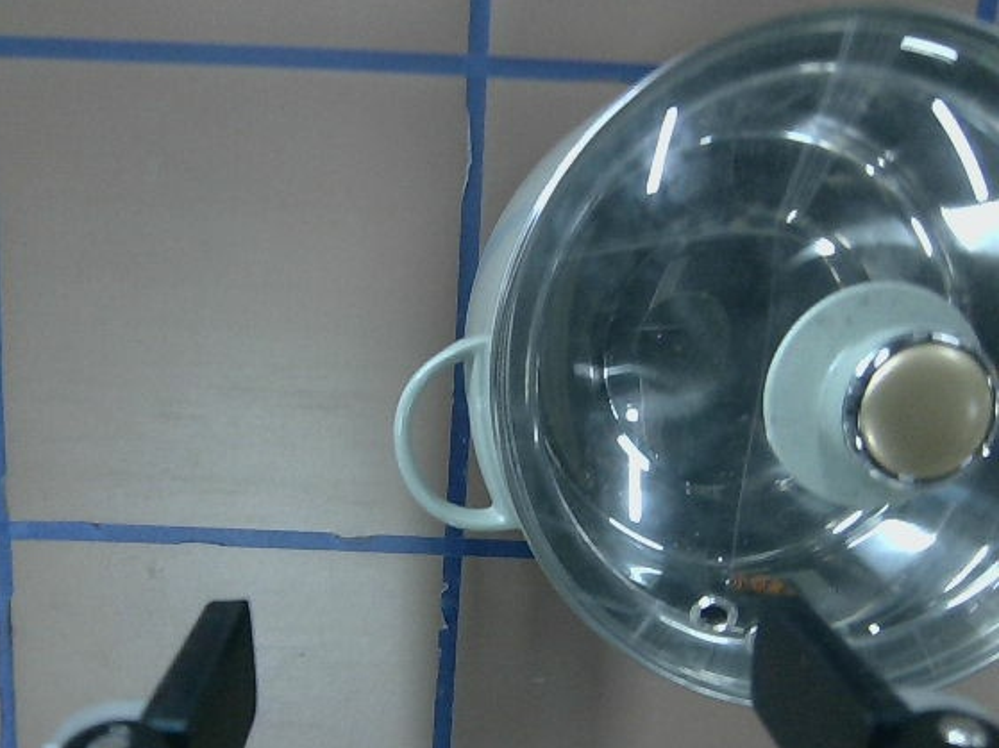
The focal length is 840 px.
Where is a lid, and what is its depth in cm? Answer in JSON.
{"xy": [746, 345], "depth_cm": 37.4}
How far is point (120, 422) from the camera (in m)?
0.432
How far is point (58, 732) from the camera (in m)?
0.461
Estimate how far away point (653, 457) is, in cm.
38.7
